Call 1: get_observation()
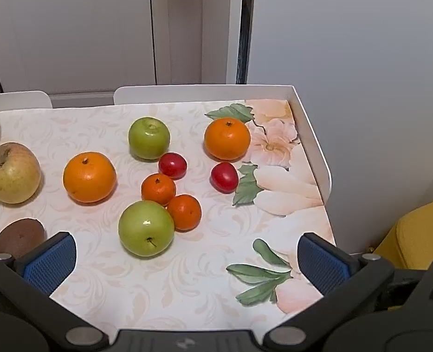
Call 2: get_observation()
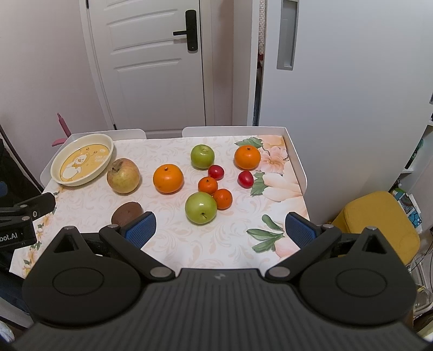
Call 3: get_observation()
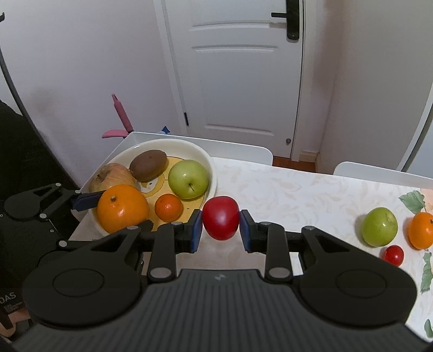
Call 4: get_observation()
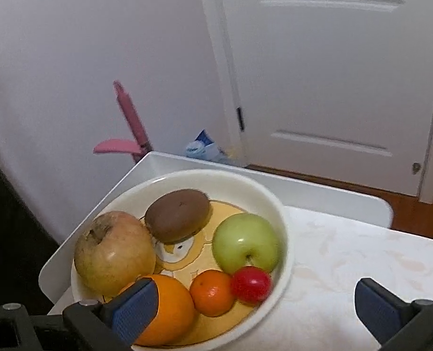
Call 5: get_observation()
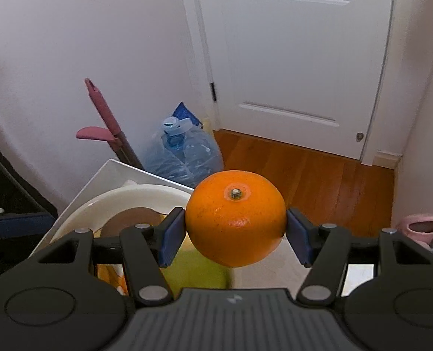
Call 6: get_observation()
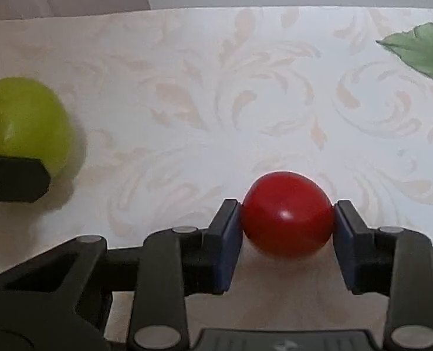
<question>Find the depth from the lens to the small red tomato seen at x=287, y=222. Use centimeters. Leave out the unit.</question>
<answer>13.3</answer>
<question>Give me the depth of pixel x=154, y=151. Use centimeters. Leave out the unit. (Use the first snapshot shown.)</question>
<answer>41.6</answer>
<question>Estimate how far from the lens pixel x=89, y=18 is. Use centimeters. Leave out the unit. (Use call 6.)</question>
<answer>26.8</answer>
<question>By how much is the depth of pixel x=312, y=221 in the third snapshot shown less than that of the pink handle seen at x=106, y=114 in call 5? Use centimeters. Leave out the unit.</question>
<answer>19.1</answer>
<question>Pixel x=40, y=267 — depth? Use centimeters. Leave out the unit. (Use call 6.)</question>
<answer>8.7</answer>
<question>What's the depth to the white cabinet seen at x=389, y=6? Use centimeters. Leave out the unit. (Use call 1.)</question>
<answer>49.3</answer>
